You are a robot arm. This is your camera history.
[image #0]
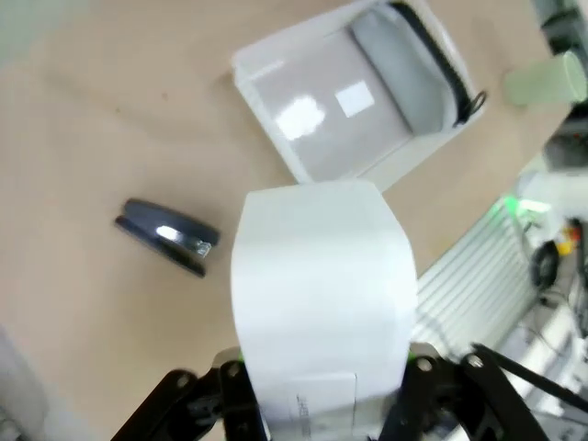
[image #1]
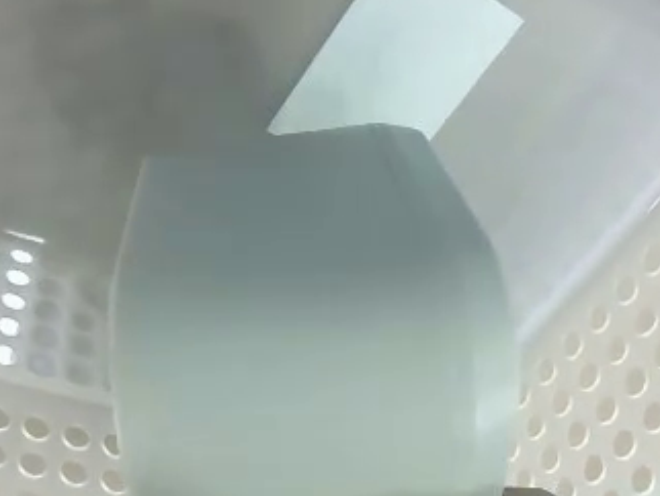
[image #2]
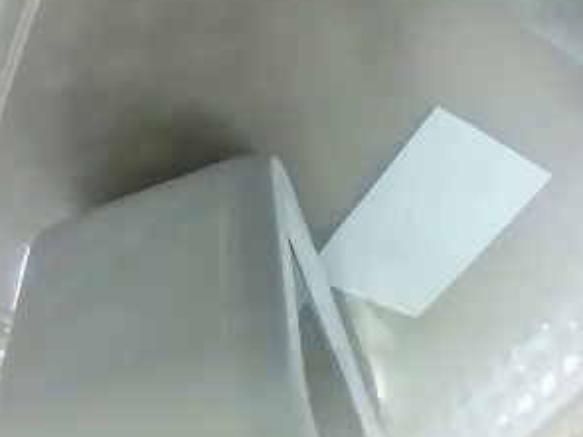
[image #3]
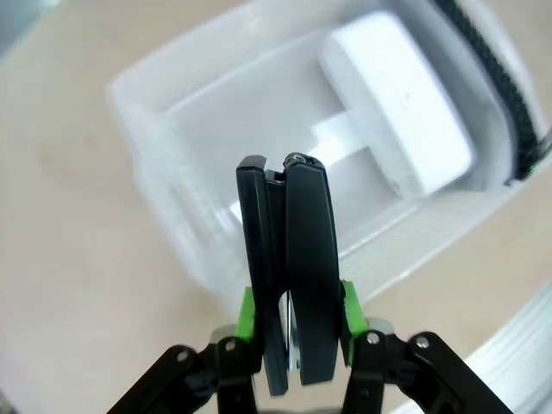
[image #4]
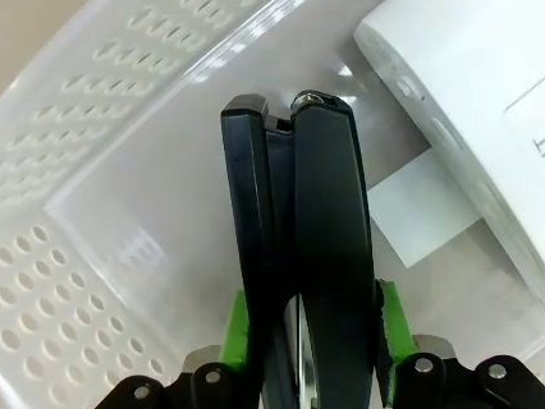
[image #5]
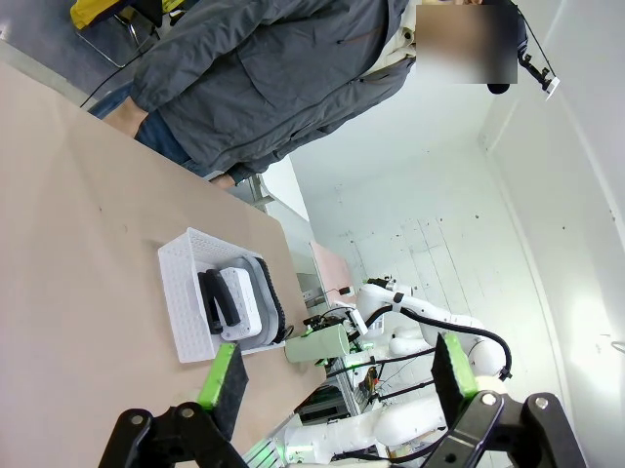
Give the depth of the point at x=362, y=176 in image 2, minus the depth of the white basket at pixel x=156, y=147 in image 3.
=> -5.9 centimetres
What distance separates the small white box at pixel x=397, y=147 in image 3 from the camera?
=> 19.6 centimetres
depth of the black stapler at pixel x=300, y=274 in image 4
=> 12.0 centimetres
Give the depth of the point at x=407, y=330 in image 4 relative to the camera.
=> 11.4 centimetres
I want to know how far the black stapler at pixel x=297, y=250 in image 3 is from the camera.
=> 11.6 centimetres
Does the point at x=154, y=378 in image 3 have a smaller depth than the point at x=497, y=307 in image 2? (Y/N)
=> Y
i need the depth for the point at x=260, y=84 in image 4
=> 16.4 centimetres
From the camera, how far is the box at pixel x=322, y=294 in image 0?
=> 7.5 centimetres
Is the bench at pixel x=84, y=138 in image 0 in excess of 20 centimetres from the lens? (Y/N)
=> Y
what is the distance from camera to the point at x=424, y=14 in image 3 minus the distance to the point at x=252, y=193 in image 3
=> 5.9 centimetres
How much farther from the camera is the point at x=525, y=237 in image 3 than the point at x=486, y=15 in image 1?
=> 12.0 centimetres
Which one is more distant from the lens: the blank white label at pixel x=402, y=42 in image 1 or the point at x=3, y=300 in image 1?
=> the point at x=3, y=300 in image 1
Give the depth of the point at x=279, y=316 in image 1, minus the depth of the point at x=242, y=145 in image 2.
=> -6.2 centimetres
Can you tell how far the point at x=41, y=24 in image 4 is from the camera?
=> 16.8 centimetres
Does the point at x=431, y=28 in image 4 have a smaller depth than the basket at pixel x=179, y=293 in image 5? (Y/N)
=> Y
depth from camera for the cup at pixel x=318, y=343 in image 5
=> 90.5 centimetres
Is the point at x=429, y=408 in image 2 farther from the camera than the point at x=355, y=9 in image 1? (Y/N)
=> Y
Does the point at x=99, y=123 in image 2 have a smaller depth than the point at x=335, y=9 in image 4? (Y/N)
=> Y
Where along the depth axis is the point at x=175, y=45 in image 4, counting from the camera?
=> 13.9 centimetres
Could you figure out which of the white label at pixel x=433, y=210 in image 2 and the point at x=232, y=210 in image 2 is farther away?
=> the white label at pixel x=433, y=210 in image 2
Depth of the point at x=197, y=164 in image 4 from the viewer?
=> 17.3 centimetres
